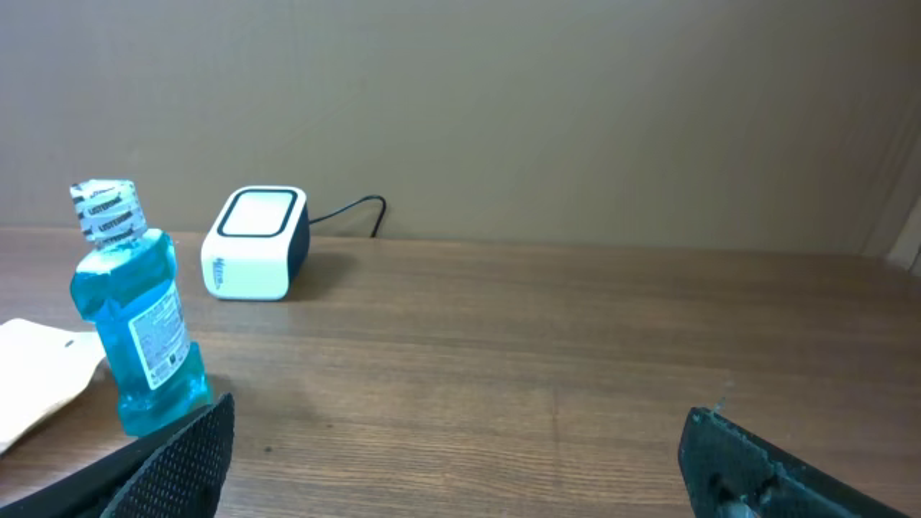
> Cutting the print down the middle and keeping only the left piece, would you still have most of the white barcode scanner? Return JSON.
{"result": "yes"}
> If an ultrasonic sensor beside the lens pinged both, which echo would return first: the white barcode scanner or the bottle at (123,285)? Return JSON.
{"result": "the bottle"}
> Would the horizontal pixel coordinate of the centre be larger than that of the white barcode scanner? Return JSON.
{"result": "yes"}
